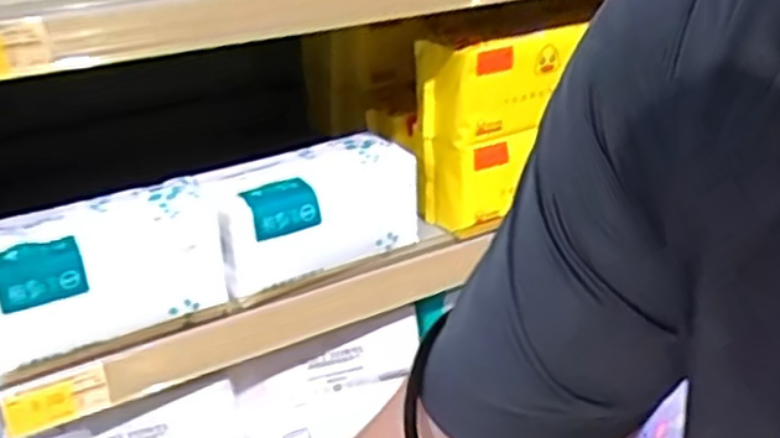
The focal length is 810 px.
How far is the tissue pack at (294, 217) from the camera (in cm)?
80.5
